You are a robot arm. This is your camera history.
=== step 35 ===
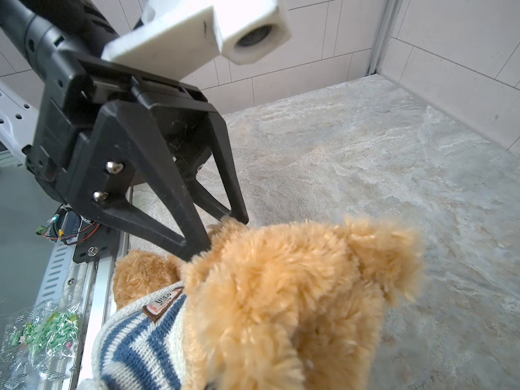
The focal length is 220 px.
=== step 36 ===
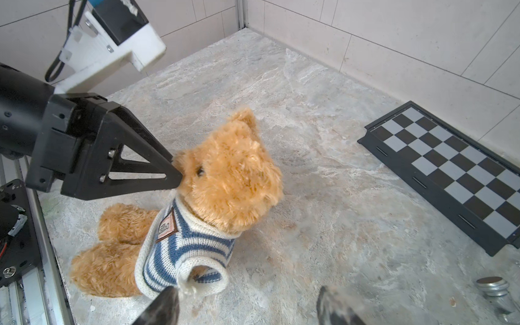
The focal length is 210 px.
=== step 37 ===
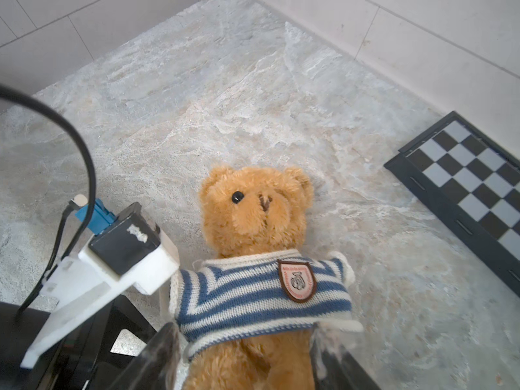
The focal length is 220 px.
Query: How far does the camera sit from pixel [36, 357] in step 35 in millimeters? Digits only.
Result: 245
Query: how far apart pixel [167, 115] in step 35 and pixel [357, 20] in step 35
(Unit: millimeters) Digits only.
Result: 727
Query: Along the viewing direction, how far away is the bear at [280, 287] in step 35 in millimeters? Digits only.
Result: 73
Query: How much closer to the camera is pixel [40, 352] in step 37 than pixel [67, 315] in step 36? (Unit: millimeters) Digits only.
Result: 152
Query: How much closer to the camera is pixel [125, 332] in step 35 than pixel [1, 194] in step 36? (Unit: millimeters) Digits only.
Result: 240
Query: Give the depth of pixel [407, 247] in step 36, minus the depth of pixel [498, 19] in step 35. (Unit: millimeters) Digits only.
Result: -142
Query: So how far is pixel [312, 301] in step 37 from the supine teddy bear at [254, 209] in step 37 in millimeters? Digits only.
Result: 93
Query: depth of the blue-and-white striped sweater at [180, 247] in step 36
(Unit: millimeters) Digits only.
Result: 187
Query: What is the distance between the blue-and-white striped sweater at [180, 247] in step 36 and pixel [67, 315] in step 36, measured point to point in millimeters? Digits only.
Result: 245
